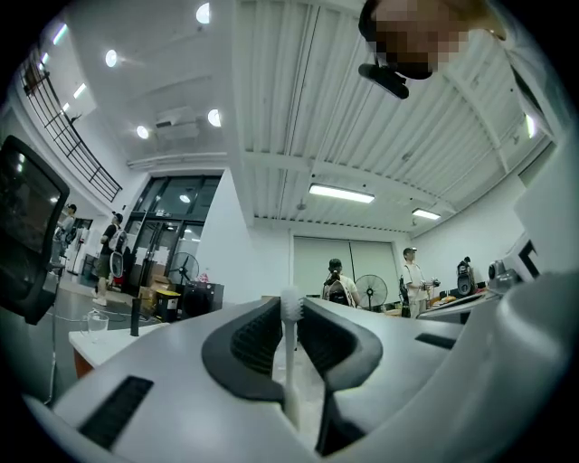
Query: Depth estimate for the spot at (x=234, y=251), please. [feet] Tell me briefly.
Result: The camera is 10.9 feet from the spot at (x=234, y=251).
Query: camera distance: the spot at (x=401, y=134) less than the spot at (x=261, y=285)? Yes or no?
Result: yes
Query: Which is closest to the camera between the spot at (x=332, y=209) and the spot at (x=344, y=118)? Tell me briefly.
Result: the spot at (x=344, y=118)
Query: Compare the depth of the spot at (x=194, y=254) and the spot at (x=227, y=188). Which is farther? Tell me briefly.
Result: That would be the spot at (x=227, y=188).
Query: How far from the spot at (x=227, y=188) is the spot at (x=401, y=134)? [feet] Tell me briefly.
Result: Approximately 14.7 feet.
